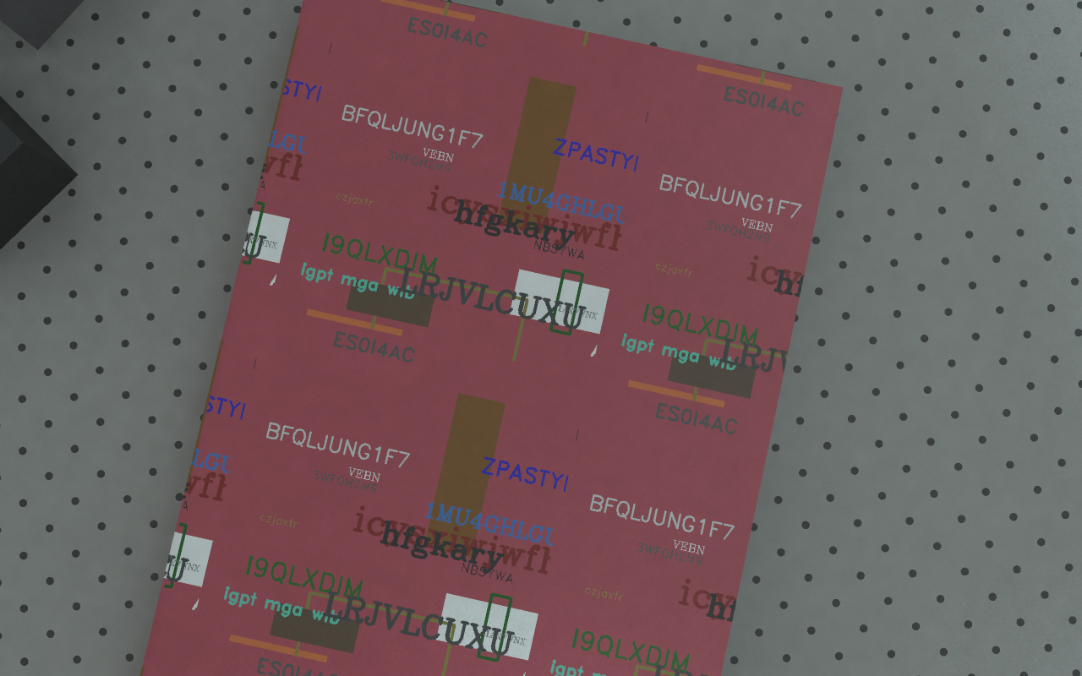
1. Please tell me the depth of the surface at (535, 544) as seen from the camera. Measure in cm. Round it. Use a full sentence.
The distance from the camera to the surface at (535, 544) comes out to 39 centimetres.
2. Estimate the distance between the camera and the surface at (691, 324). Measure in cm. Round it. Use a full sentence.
The depth of the surface at (691, 324) is 39 centimetres.
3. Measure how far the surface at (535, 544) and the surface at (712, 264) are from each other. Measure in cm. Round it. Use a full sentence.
The 3D distance between the surface at (535, 544) and the surface at (712, 264) comes to 10 centimetres.
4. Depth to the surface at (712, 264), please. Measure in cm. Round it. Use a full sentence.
From the viewpoint of this photo, the surface at (712, 264) is 40 centimetres away.
